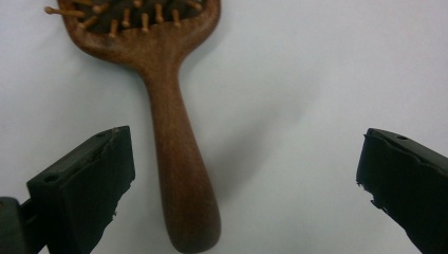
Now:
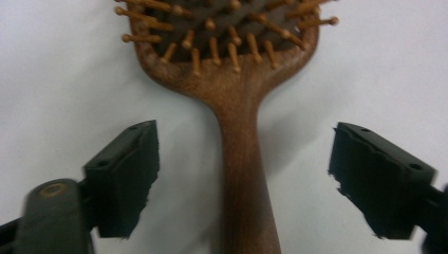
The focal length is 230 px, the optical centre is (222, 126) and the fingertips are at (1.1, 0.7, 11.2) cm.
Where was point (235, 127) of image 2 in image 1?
[157, 83]
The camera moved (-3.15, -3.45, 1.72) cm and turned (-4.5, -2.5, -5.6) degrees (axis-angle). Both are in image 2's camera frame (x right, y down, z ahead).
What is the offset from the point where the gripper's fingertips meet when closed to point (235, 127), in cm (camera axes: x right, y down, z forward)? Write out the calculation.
Same point in image 1: (157, 83)
Lens distortion: small
Corrected for the turn = (157, 83) rotated by (4.5, 2.5, 5.6) degrees = (172, 59)
Parallax in y = 59 - 127 = -68 px
Pixels from centre = 59 - 126 = -67 px
Depth = (focal length · move down - pixels from centre · move ahead) / parallax = (230 · (-3.45) - (-67) · 1.72) / (-68) = (-793.5 - (-115.24)) / (-68) = -678.26 / (-68) = 10.0 cm
Right of the camera = (x - centre x) · depth / focal length = (235 - 222) · 10.0 / 230 = 0.6 cm
Down from the camera = (y - centre y) · depth / focal length = (127 - 126) · 10.0 / 230 = 0.0 cm
From the fingertips = (right, down, depth) - fingertips = (0.6, 0.0, 10.0) - (1.1, 0.7, 11.2) = (-0.5, -0.7, -1.2) cm
If I closed now, would that point be between the fingertips? maybe
